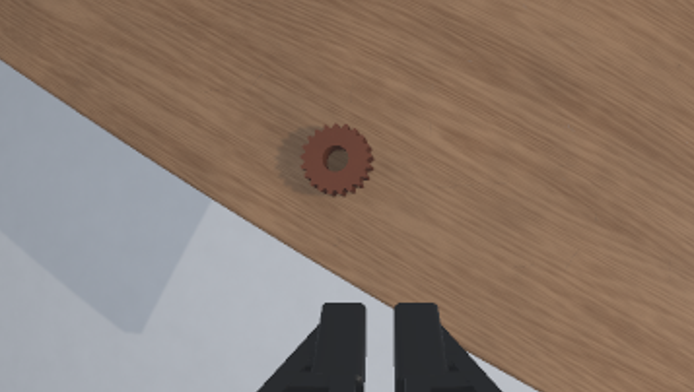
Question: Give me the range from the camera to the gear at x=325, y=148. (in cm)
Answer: 32.7 cm.

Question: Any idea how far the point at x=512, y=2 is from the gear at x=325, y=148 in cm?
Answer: 14.3 cm.

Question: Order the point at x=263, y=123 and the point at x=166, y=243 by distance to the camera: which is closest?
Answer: The point at x=263, y=123.

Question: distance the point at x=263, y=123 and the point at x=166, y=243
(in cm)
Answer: 100.4 cm.

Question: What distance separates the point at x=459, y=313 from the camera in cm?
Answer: 32.2 cm.

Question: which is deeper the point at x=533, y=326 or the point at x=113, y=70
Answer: The point at x=113, y=70.

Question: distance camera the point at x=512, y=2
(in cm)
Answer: 33.4 cm.

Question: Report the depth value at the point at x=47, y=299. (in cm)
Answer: 131.8 cm.

